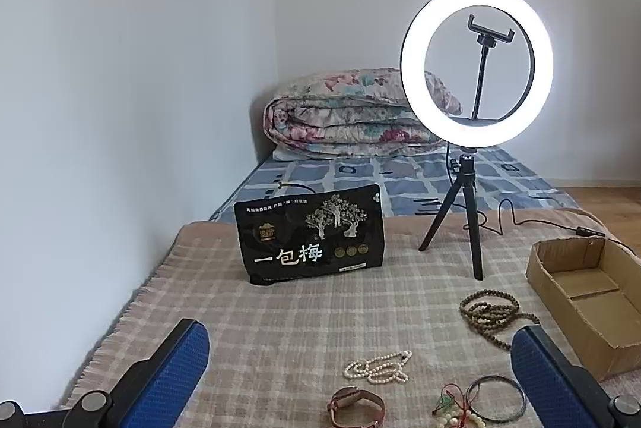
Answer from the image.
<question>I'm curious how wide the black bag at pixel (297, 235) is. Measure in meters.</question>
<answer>around 0.136 m</answer>
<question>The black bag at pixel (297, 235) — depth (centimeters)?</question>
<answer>around 58.0 cm</answer>
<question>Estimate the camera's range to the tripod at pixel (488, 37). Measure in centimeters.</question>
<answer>around 46.0 cm</answer>
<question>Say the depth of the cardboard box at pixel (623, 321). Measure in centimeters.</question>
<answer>around 42.0 cm</answer>
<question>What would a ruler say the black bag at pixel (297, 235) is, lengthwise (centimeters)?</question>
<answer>around 23.3 cm</answer>
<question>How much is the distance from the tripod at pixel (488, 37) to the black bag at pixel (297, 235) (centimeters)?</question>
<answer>around 42.5 cm</answer>
